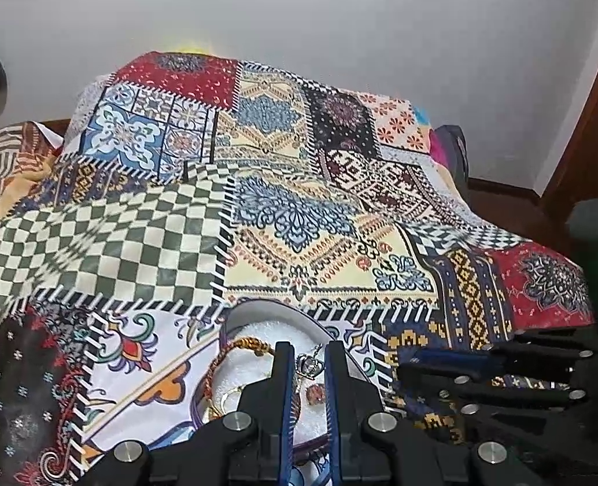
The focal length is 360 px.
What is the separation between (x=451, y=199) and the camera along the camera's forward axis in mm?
614

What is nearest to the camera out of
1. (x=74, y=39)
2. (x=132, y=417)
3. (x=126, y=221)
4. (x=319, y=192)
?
(x=132, y=417)

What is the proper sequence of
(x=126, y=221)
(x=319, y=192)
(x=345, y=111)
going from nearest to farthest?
(x=126, y=221) < (x=319, y=192) < (x=345, y=111)

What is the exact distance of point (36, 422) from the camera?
0.512 feet

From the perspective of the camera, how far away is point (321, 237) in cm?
29.5

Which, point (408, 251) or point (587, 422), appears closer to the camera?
point (587, 422)

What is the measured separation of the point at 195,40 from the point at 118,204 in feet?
3.951

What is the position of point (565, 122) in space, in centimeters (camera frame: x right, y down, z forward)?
(162.3, -77.2, 164.5)

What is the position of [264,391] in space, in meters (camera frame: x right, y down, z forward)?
(-0.010, 0.040, 0.090)

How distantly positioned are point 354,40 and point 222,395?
1473mm

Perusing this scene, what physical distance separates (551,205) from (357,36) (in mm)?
1553

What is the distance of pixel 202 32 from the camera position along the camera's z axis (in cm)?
117.4

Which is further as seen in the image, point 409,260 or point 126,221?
point 409,260

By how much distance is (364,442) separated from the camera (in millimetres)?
72

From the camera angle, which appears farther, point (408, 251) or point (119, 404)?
point (408, 251)

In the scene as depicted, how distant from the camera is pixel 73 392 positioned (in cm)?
17.5

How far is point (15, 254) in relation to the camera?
25.8cm

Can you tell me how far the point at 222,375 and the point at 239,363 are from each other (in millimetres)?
13

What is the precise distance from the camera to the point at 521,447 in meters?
0.101

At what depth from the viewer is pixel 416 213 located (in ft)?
1.746

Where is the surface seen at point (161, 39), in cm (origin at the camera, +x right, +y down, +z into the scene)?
(-54.4, -80.2, 115.6)

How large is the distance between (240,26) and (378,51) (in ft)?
1.901

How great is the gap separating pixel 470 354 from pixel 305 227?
172 mm
